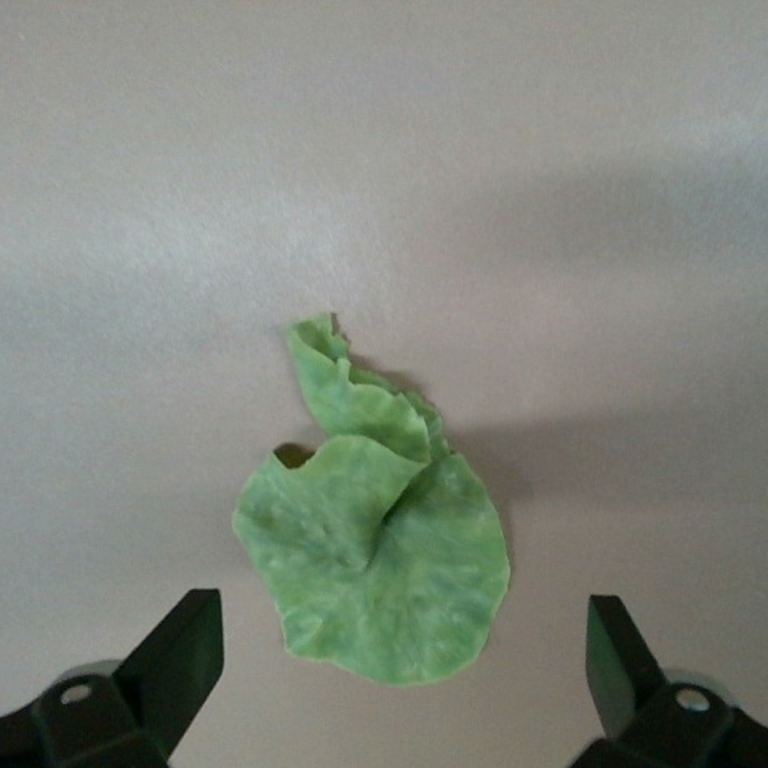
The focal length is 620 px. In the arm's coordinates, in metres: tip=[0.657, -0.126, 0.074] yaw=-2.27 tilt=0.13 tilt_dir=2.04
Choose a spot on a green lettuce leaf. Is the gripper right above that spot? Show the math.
Green lettuce leaf: pixel (373, 540)
Where the gripper would land: (427, 516)
Error right in the picture ≈ -0.021 m
Error up in the picture ≈ -0.010 m
Picture right, in the arm's axes = (cos(yaw), sin(yaw)) = (cos(-2.27), sin(-2.27)) = (-0.644, -0.765)
Picture up, in the arm's axes = (-sin(yaw), cos(yaw)) = (0.765, -0.644)
Move = error right · picture right + error up · picture up = -0.021 · (-0.644, -0.765) + (-0.010) · (0.765, -0.644) = (0.006, 0.023) m
Target = tip + move = (0.657, -0.126) + (0.006, 0.023) = (0.663, -0.103) m
Length of the move = √(0.006² + 0.023²) = 0.024 m
Lined up (within 0.02 m)? 0.024 ≥ 0.02, so no
